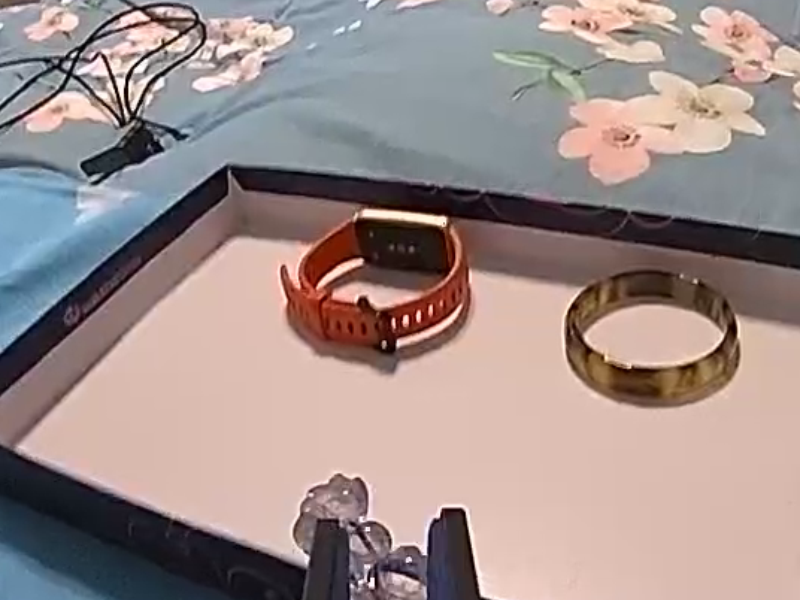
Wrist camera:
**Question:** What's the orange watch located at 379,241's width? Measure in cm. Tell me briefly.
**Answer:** Measured across, the orange watch located at 379,241 comes to 7.1 centimetres.

